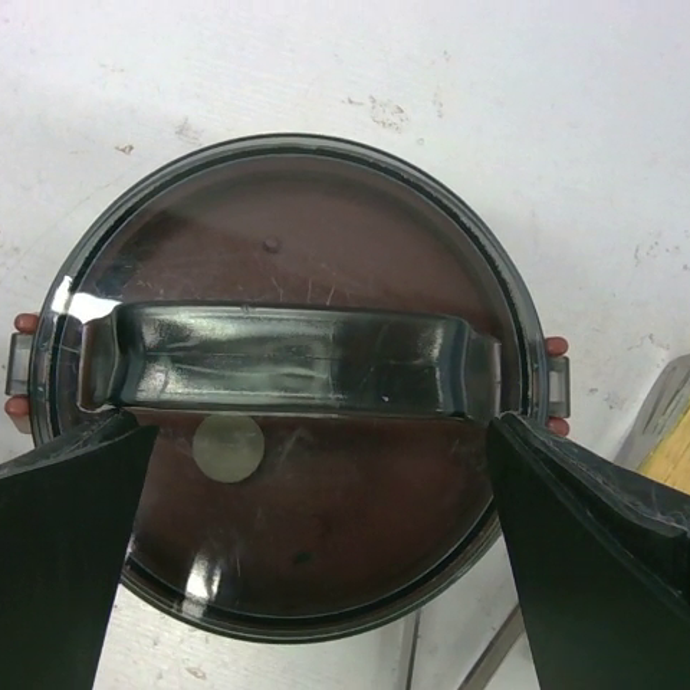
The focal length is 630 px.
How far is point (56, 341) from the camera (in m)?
0.175
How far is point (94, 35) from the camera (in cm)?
38.7
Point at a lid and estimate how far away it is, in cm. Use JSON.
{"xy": [388, 358], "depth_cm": 13.9}
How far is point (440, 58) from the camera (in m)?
0.388
